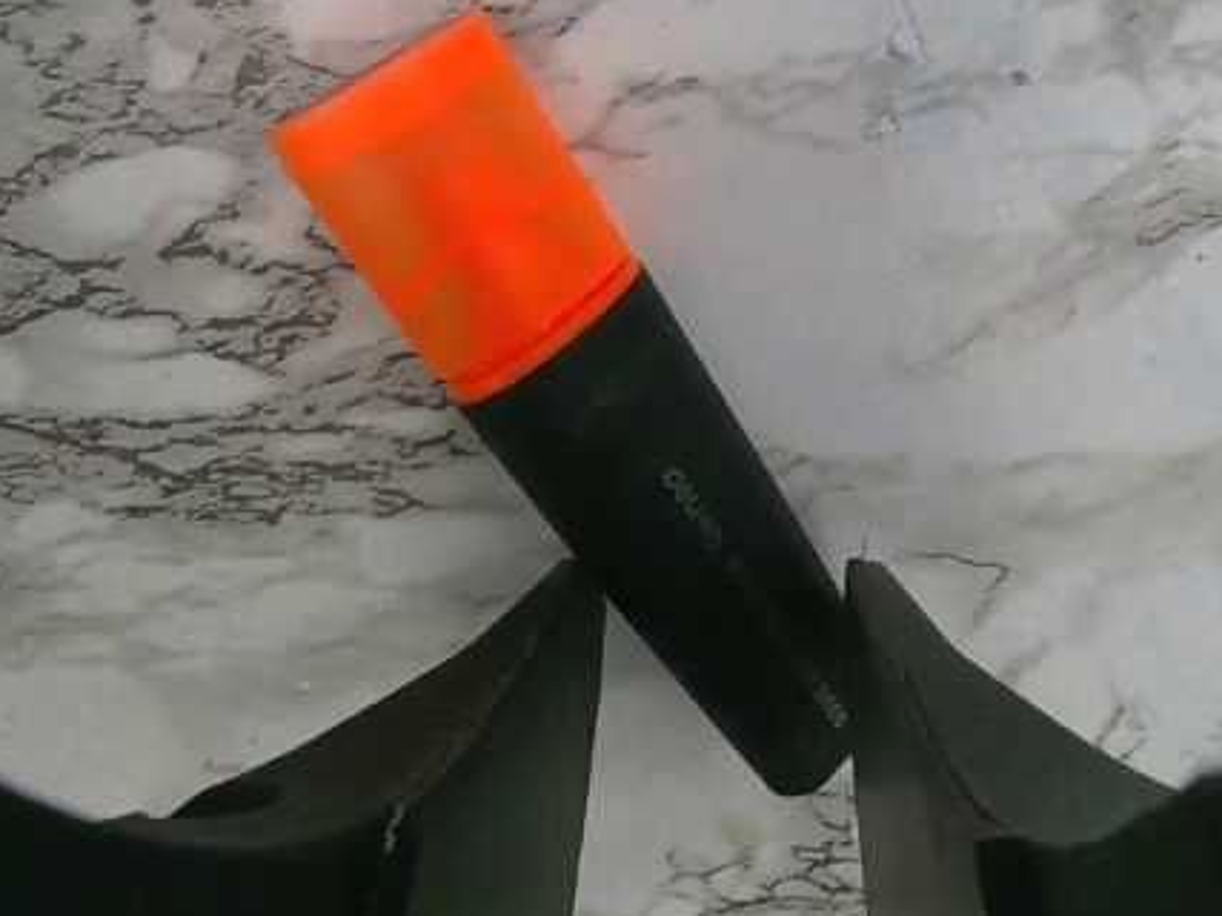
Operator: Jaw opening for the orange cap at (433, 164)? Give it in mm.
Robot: 25
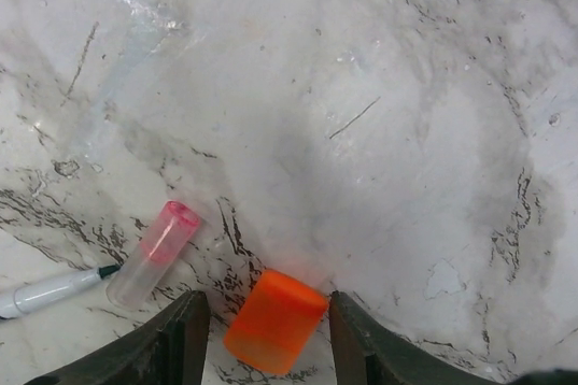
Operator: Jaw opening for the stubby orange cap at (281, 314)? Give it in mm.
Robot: 27
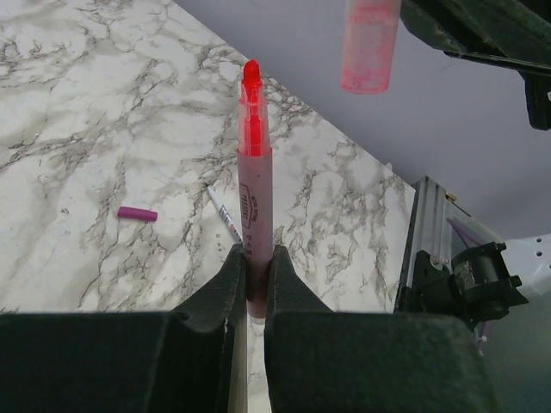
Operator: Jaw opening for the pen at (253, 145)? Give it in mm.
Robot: 10
